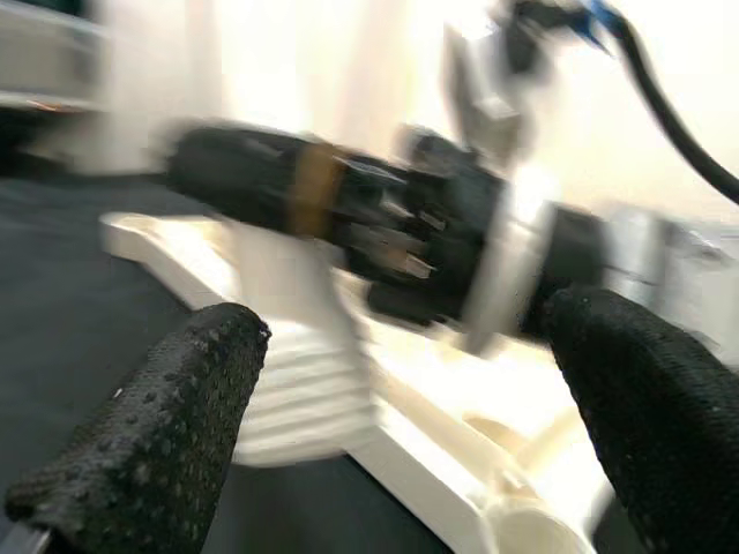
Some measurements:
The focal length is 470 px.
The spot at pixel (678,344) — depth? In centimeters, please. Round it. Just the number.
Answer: 7
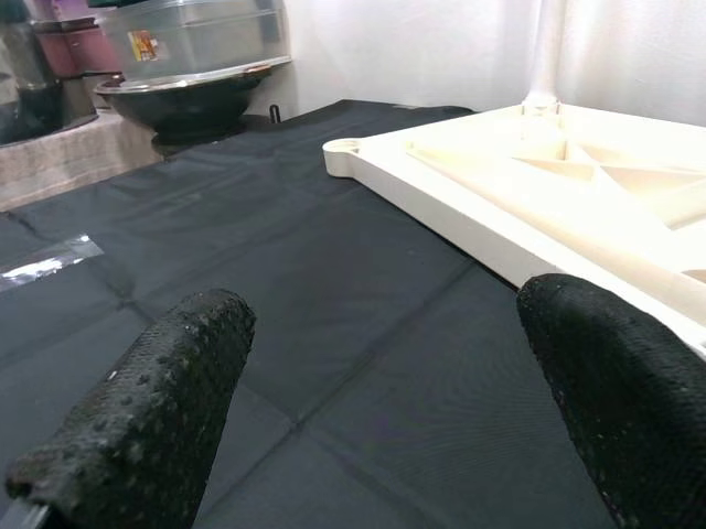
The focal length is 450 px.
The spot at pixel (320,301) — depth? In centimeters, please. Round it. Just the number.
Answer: 33
